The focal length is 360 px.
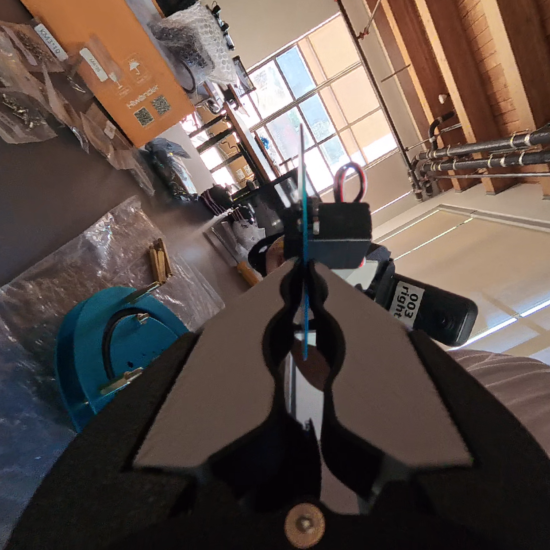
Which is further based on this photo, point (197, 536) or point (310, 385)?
point (310, 385)

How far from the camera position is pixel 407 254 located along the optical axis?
4546mm

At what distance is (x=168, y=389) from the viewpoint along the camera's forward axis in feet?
0.260

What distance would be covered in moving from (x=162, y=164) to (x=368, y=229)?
377mm

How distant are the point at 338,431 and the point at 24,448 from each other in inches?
6.11

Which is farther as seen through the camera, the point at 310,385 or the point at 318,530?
the point at 310,385

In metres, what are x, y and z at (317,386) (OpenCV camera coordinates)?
(0.061, 0.155, 0.478)

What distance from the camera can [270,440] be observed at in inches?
2.70

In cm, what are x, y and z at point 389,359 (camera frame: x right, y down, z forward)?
(2.8, 2.0, 8.3)

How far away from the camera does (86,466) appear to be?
0.212 feet

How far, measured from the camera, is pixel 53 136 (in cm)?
30.3

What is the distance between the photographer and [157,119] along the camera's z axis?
43.8 cm

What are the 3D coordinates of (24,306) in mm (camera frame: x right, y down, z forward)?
(-127, 17, 198)

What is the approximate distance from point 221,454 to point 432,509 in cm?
3.7

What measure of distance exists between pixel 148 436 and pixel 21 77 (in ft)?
1.061

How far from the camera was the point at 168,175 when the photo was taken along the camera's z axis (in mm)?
474

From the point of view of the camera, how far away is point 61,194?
27.8 centimetres

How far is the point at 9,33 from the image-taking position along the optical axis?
33.0 cm

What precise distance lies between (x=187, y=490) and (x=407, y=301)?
0.999 feet

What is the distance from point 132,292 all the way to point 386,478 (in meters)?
0.215
